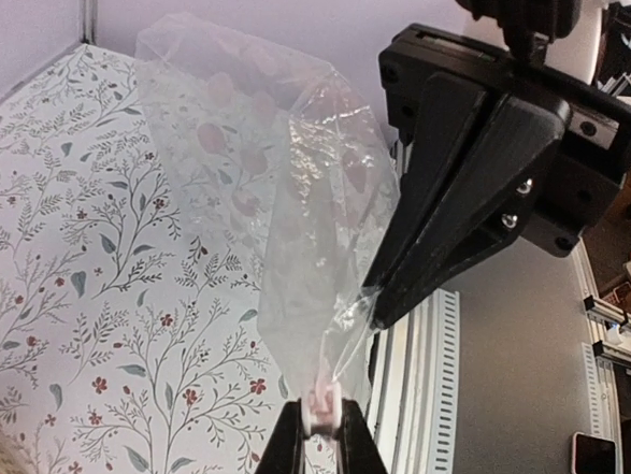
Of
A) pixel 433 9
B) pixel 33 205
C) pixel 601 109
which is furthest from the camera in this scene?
pixel 433 9

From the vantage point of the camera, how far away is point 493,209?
0.10m

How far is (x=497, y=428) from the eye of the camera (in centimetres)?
42.2

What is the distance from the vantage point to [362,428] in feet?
0.25

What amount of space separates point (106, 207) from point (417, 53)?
437mm

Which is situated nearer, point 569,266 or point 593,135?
point 593,135

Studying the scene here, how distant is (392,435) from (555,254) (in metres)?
0.34

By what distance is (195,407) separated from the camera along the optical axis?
335mm

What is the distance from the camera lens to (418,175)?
0.338 ft

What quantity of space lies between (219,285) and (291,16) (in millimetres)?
474

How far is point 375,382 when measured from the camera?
1.357 ft

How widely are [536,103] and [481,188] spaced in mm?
33

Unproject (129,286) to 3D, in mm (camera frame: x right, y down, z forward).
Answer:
(-213, 57, 381)

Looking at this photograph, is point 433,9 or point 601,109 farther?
point 433,9

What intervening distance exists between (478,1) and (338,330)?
0.321 ft

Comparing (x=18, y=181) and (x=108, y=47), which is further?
(x=108, y=47)

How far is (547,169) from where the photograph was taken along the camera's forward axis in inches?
4.06

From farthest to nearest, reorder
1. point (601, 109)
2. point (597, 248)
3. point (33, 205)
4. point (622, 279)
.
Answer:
point (597, 248), point (622, 279), point (33, 205), point (601, 109)

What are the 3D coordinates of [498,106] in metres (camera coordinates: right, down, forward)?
(0.055, -0.039, 0.095)

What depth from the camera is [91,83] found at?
1.767 ft

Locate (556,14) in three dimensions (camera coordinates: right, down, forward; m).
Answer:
(0.055, -0.051, 0.061)

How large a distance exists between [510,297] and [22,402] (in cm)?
71.2

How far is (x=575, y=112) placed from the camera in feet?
0.31
